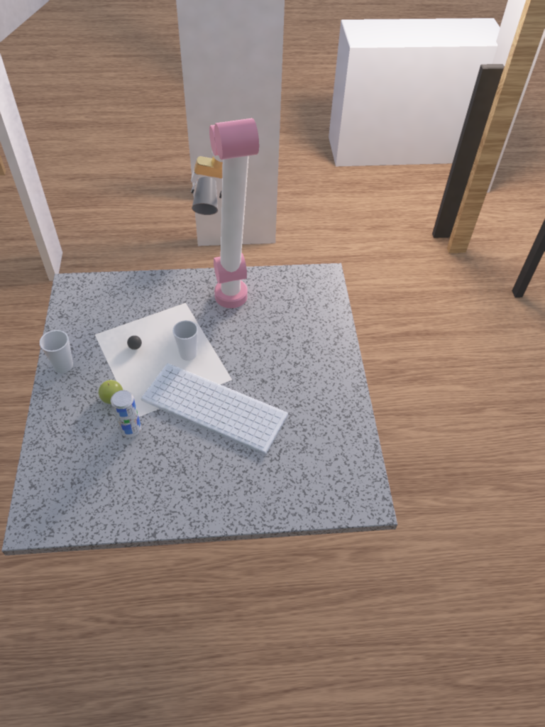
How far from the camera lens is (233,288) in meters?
1.797

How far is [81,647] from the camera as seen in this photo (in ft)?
6.591

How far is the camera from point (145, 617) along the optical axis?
2.070 meters

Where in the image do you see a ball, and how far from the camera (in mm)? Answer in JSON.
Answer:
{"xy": [134, 342], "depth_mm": 1701}

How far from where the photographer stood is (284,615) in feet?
6.843

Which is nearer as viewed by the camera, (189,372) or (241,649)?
(189,372)

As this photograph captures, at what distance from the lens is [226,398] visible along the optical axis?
5.314 ft

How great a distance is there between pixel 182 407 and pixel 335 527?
484 mm

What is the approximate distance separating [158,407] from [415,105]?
256.5 centimetres

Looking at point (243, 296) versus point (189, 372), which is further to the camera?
point (243, 296)

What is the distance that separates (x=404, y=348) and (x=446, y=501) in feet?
2.453

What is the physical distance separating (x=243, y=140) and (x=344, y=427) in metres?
0.730

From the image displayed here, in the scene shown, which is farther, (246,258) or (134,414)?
(246,258)

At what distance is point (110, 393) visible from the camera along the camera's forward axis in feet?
5.170

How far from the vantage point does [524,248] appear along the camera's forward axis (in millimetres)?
3256

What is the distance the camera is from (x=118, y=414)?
1475mm

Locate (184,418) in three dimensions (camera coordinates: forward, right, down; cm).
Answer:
(158.7, -22.1, 13.9)

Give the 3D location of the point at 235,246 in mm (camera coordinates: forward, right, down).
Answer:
(1637, -97, -304)
